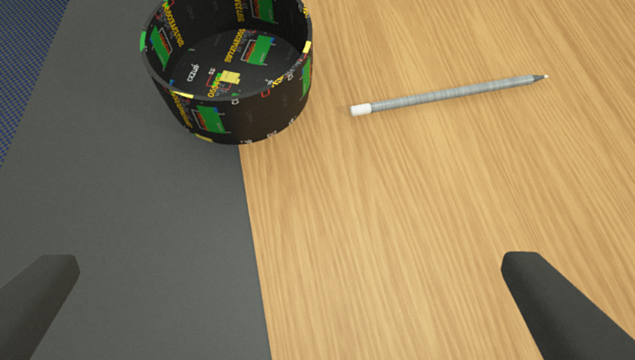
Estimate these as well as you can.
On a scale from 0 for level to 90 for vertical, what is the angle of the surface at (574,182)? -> 0°
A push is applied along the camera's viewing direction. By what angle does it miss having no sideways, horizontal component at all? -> 28°
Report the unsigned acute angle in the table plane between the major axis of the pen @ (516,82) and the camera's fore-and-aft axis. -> 80°
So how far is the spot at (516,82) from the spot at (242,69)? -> 0.198 m
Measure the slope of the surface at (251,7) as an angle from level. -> 88°
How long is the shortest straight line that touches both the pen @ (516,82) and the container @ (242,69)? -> 0.031 m
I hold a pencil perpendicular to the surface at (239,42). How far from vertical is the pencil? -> 0°
